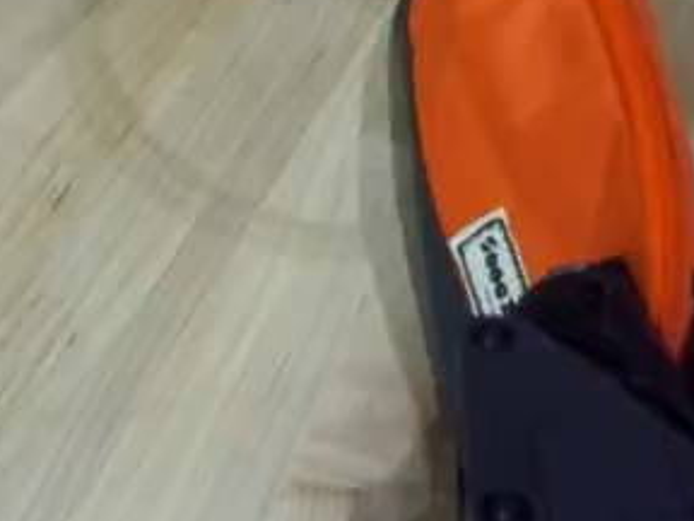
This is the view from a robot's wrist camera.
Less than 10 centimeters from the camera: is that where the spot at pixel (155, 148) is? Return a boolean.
False

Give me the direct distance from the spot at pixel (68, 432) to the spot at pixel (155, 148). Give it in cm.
9.8

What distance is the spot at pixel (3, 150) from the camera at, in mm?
286

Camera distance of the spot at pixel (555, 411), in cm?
12.2

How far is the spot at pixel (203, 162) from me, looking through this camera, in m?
0.293

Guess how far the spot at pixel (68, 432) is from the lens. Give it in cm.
24.0

